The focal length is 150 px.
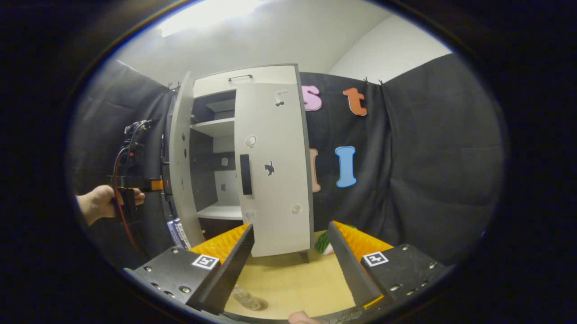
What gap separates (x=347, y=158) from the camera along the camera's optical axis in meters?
0.931

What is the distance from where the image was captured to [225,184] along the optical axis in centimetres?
74.0

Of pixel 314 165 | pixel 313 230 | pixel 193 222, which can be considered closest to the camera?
pixel 193 222

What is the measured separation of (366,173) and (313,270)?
803 millimetres

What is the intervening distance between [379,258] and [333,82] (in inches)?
48.85

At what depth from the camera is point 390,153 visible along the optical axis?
3.132 ft

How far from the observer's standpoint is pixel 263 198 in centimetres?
51.4

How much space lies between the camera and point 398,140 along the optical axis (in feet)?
2.934

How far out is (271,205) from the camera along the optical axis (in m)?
0.518

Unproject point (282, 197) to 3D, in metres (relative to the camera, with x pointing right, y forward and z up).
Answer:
(-0.023, 0.525, -0.137)

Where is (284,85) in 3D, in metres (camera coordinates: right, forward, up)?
(-0.018, 0.511, 0.373)

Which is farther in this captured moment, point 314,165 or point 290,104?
point 314,165

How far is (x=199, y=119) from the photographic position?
56.0 cm

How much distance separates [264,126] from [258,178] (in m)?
0.219

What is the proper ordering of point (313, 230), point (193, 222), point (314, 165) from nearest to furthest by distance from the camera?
point (193, 222), point (313, 230), point (314, 165)

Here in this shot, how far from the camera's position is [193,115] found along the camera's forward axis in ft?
1.617

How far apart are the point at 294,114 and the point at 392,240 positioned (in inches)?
51.92

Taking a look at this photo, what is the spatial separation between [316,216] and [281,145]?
0.664 meters

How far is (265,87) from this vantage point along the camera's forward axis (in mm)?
487

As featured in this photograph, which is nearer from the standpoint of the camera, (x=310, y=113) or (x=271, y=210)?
(x=271, y=210)

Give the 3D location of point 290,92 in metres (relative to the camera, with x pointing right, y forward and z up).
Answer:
(0.006, 0.521, 0.339)

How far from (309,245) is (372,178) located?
71.9cm

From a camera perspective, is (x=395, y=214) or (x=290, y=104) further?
(x=395, y=214)
